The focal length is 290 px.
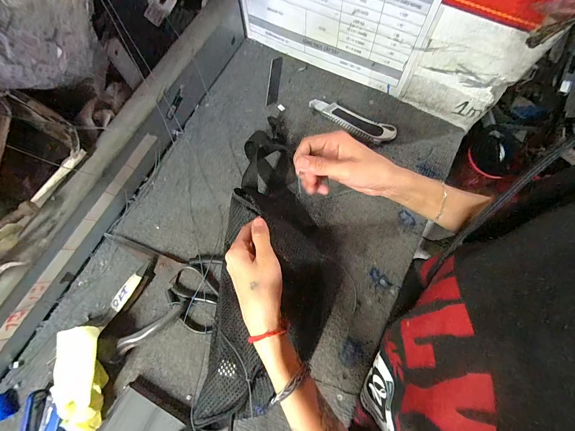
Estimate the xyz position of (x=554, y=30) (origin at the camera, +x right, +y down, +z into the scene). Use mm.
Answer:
(279, -193, 303)

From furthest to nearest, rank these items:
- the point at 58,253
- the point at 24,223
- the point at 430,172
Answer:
the point at 430,172 > the point at 58,253 > the point at 24,223

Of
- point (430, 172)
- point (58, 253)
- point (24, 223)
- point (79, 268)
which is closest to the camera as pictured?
point (24, 223)

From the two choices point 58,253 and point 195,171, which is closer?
point 58,253

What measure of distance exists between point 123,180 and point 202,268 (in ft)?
0.550

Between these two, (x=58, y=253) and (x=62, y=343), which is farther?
(x=58, y=253)

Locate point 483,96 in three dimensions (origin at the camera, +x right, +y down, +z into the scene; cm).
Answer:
(27.6, -16.8, 40.8)

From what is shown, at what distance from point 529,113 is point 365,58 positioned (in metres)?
1.038

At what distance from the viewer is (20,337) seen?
1.228 feet

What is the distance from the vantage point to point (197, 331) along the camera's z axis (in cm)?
38.7

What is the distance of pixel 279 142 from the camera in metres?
0.451

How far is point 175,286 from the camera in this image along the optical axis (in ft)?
1.315

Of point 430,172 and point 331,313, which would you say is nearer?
point 331,313

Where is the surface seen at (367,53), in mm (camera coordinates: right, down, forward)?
(122, -249, 446)

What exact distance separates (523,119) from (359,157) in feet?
3.998

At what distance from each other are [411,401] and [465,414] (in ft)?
0.161

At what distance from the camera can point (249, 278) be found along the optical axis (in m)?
0.280

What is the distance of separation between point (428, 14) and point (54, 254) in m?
0.554

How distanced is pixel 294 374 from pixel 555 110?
1339 millimetres

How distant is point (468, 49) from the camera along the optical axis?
370mm

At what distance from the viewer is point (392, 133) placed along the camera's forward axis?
454mm

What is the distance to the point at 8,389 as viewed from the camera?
0.368 meters

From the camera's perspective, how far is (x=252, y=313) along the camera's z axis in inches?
10.61
